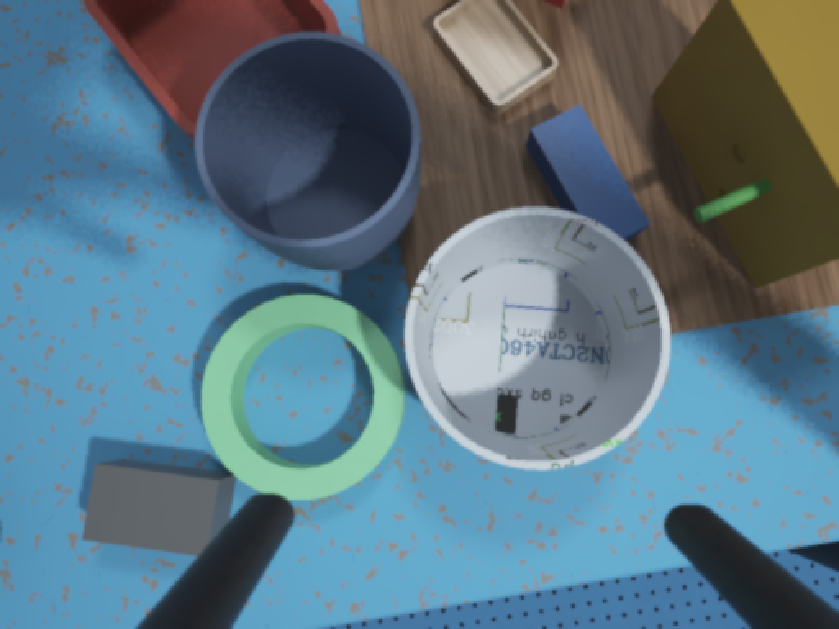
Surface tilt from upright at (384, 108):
4 degrees
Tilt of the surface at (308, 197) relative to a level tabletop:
0 degrees
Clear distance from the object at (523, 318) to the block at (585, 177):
1 centimeter
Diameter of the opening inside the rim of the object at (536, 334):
11 centimeters
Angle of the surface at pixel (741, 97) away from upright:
0 degrees
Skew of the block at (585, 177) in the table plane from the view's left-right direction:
63 degrees
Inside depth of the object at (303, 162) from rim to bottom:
8 centimeters
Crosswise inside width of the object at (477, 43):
4 centimeters
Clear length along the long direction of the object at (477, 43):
6 centimeters
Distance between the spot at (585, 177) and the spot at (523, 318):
8 centimeters
